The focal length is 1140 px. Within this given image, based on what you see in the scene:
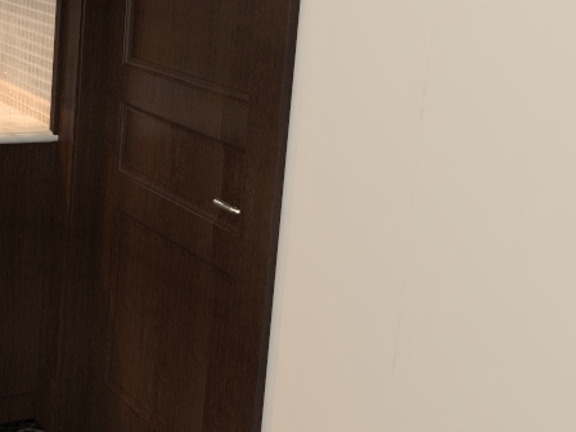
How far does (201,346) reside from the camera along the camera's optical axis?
9.40 ft

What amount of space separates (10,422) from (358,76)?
188 cm

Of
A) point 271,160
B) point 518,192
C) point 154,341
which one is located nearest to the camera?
point 518,192

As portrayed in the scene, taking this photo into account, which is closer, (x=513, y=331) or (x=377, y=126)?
(x=513, y=331)

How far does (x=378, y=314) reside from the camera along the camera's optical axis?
214 cm

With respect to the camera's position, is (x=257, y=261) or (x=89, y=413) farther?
(x=89, y=413)

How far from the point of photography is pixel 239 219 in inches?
97.9

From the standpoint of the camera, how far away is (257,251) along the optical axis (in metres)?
2.44

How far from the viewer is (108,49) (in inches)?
124

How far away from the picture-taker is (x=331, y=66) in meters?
2.20

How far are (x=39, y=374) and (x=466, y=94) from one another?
1.99 meters

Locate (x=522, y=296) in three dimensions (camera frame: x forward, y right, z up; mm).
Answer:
(1844, 362, -122)

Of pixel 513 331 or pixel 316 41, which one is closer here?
pixel 513 331

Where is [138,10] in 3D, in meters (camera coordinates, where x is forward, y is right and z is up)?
(3.02, -0.40, 0.55)

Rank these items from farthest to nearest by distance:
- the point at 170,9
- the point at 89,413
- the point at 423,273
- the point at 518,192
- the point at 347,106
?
1. the point at 89,413
2. the point at 170,9
3. the point at 347,106
4. the point at 423,273
5. the point at 518,192

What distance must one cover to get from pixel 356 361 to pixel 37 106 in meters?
1.59

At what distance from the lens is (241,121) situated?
103 inches

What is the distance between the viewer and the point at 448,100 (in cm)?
194

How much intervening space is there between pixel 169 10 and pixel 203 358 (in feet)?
2.90

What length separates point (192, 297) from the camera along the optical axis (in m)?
2.88

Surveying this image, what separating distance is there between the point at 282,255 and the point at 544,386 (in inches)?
27.9

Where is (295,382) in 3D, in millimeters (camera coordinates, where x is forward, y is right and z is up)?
(2378, 11, -338)

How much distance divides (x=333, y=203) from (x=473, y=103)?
427 millimetres
